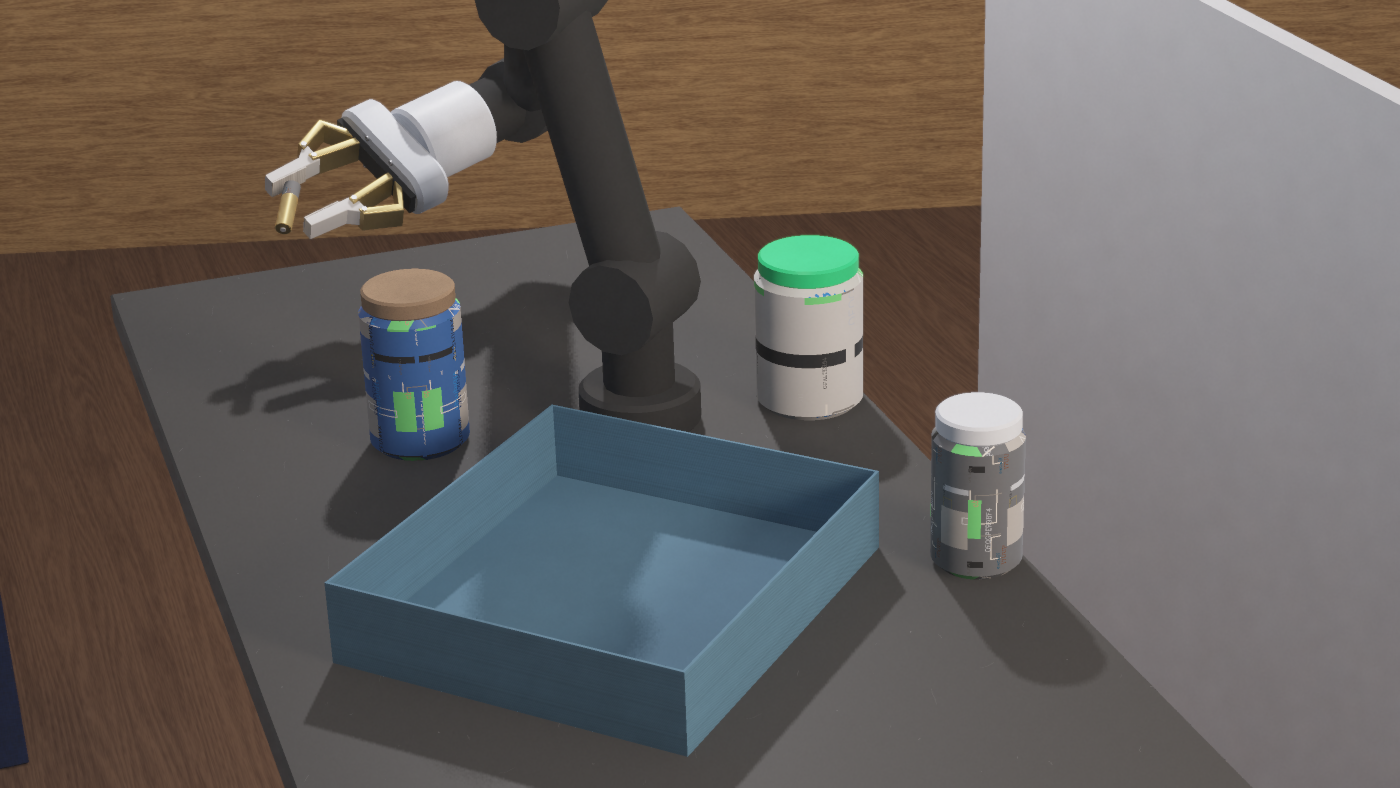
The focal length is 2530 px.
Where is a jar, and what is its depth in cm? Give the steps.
Position in the image: (809, 327)
Opposite edges: (808, 235), (808, 419)
Size in pixels = 419 − 235 = 184 px
Physical size ≈ 14.9 cm
Distance = focal length × physical size / size in pixels = 2530 × 14.9 / 184 = 204.9 cm
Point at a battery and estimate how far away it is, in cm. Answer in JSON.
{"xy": [287, 207], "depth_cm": 213.3}
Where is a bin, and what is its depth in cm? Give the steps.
Position in the image: (607, 575)
Opposite edges: (387, 533), (812, 619)
Size in pixels = √((812 − 387)² + (619 − 533)²) = 434 px
Physical size ≈ 30.3 cm
Distance = focal length × physical size / size in pixels = 2530 × 30.3 / 434 = 176.6 cm
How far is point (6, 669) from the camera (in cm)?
312.3
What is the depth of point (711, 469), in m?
1.898
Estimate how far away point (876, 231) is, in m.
4.727
